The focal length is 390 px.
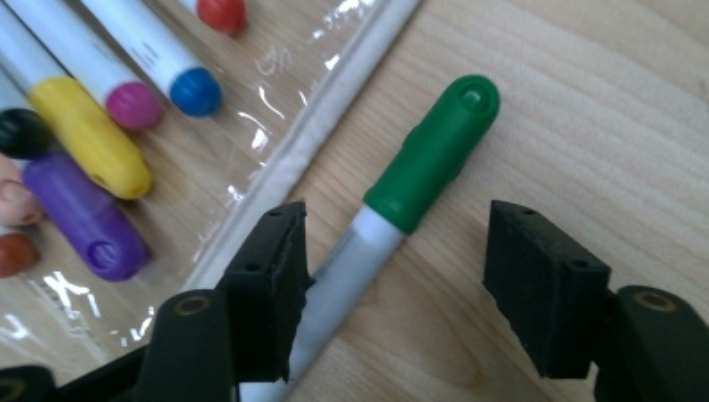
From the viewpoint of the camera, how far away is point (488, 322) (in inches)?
4.26

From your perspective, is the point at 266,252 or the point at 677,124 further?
the point at 677,124

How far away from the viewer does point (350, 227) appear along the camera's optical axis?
105mm

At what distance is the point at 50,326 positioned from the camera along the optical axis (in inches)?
5.20

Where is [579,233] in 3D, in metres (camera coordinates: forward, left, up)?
(0.107, -0.063, -0.009)

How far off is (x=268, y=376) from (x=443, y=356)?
5.9cm

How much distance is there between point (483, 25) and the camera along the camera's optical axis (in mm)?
119

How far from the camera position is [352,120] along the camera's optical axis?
0.122m

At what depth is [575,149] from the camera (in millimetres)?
110

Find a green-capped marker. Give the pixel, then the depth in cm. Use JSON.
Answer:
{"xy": [406, 193], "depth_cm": 10.2}

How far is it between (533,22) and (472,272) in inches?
3.07

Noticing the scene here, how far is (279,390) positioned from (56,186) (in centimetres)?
9.1

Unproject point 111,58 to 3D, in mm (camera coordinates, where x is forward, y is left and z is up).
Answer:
(127, 79, 46)

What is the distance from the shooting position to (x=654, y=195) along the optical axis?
0.105m

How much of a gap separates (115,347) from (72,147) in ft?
0.214

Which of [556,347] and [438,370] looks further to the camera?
[438,370]

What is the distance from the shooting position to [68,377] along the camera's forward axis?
0.128m
